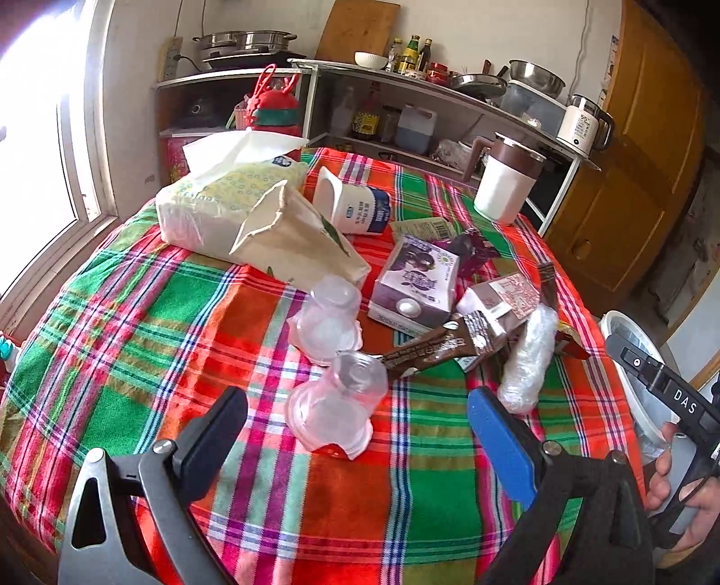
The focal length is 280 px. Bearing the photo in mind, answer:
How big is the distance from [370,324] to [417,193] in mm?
275

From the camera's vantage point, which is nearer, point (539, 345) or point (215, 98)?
point (539, 345)

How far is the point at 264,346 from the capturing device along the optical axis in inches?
6.43

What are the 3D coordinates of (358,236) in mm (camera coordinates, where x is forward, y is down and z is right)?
(260, -71, 3)

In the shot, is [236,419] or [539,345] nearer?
[236,419]

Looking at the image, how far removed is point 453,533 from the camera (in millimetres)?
101

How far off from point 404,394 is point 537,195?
4.237ft

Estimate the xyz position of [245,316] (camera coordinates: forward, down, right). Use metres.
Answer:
(0.173, 0.005, -0.073)

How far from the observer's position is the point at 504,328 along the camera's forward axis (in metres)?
0.143

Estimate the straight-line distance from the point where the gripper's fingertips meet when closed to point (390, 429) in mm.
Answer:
38

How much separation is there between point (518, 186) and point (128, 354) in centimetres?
47.4

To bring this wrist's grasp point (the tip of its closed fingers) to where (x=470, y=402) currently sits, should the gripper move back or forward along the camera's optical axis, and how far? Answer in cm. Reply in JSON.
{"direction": "back", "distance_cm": 2.4}

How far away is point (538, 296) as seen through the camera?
175 millimetres

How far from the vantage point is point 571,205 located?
0.886 m

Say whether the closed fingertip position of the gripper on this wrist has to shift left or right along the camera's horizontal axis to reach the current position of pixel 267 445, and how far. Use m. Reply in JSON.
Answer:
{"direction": "left", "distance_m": 0.044}

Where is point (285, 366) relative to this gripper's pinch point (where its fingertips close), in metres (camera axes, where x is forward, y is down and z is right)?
(0.027, -0.001, -0.041)

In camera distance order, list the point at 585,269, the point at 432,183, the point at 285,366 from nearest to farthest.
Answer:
the point at 285,366 < the point at 432,183 < the point at 585,269

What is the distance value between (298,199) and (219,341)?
100 millimetres

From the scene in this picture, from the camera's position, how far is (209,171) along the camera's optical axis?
0.179m

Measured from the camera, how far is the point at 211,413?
8.1cm

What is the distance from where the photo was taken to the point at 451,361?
7.14 inches

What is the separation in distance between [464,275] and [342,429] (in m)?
0.179

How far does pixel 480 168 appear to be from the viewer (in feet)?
3.419

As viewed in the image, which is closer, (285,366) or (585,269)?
(285,366)

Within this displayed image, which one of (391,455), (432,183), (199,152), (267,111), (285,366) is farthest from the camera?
(432,183)

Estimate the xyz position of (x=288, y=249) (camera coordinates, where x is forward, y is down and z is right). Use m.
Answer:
(0.174, -0.039, -0.044)

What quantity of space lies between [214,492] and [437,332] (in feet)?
0.473
